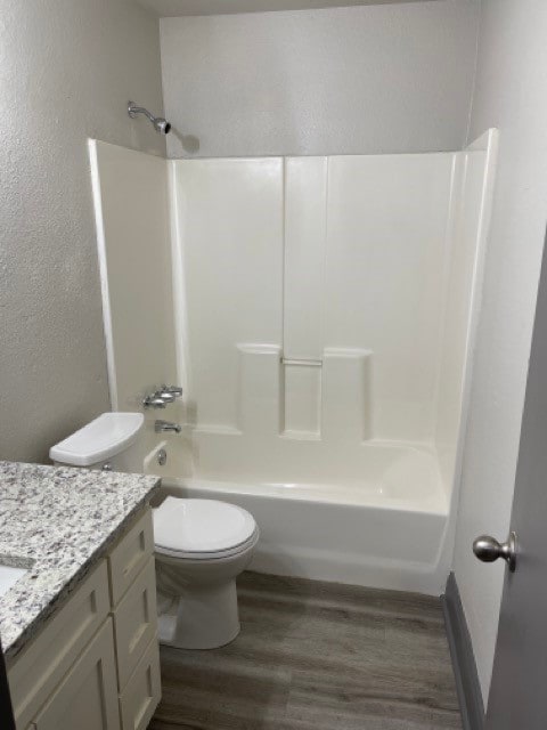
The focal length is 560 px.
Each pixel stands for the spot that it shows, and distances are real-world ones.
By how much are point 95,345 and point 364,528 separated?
1.33 m

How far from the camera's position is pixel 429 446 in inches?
112

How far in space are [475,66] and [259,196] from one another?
1113 mm

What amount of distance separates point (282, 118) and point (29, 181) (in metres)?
1.35

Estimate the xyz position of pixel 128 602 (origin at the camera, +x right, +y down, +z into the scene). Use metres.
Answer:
(-0.38, 0.61, 1.44)

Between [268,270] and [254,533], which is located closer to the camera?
[254,533]

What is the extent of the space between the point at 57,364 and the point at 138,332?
1.99 ft

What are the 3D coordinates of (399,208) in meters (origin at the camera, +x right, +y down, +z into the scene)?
(0.60, -0.75, 2.65)

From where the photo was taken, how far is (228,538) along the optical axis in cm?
195

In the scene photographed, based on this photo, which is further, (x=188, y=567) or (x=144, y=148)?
(x=144, y=148)

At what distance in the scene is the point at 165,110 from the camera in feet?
9.02

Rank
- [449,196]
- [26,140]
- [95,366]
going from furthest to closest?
1. [449,196]
2. [95,366]
3. [26,140]

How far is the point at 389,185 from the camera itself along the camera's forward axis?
263 cm

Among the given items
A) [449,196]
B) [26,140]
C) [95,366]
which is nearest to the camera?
[26,140]

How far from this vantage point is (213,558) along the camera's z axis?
189cm

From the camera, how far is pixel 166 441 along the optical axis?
110 inches

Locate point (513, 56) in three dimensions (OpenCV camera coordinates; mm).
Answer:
(740, -950, 1716)

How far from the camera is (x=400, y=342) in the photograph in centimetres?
279

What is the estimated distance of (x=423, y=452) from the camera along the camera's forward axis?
2.82 metres

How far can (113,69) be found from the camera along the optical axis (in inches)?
87.4

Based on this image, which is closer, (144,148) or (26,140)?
(26,140)

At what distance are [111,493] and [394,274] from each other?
180cm

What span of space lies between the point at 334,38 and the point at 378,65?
237mm
